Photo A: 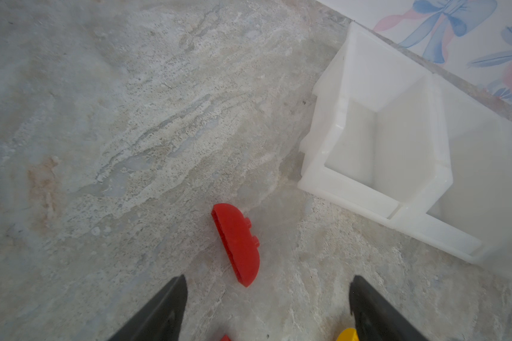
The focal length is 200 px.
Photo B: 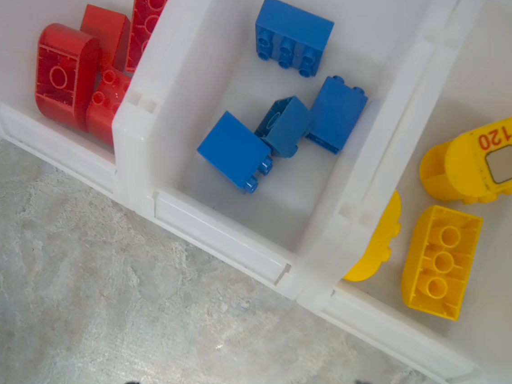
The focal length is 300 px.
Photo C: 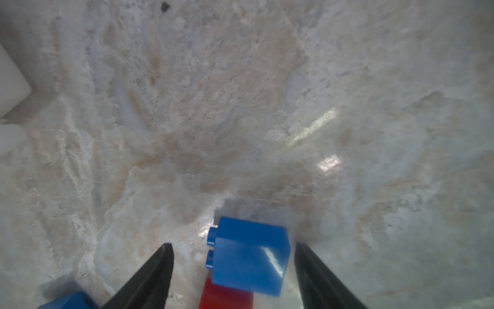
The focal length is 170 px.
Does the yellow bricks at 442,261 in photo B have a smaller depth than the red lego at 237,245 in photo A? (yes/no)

no

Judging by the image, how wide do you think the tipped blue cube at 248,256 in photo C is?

4 cm

